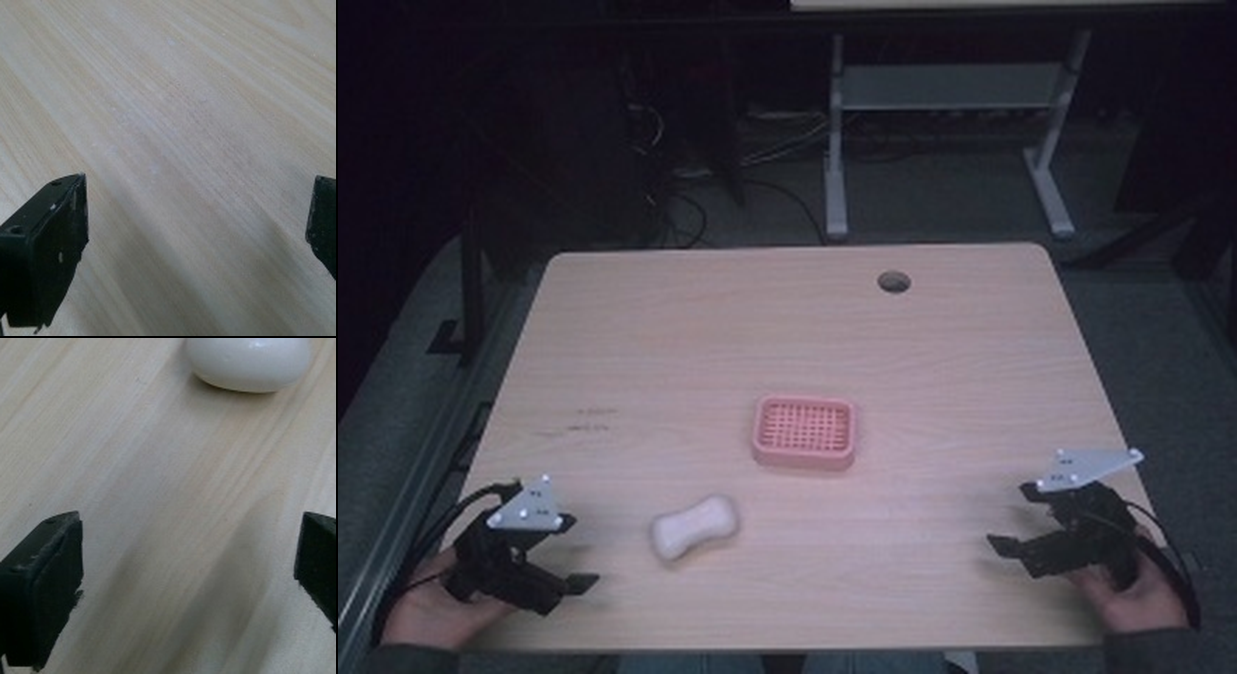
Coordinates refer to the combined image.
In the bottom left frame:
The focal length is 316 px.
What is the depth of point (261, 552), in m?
0.130
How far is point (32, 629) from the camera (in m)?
0.067
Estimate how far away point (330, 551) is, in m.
0.081
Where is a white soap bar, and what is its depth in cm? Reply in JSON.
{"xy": [249, 361], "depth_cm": 12.4}
